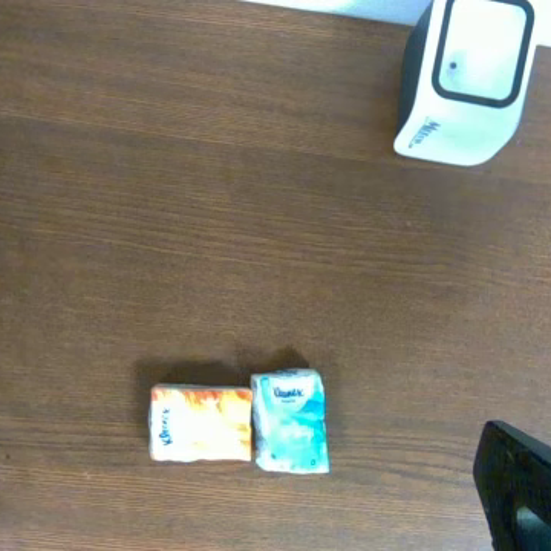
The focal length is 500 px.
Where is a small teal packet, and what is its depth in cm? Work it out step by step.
Location: (290, 395)
Edge pixels: (286, 371), (293, 472)
Size in pixels = sqrt((293 - 286)^2 + (472 - 371)^2) = 101 px
Physical size: about 7.2 cm
Depth = focal length * physical size / size in pixels = 500 * 7.2 / 101 = 35.6 cm
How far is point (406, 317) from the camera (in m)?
0.424
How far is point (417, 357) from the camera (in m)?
0.418
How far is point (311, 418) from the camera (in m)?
0.366
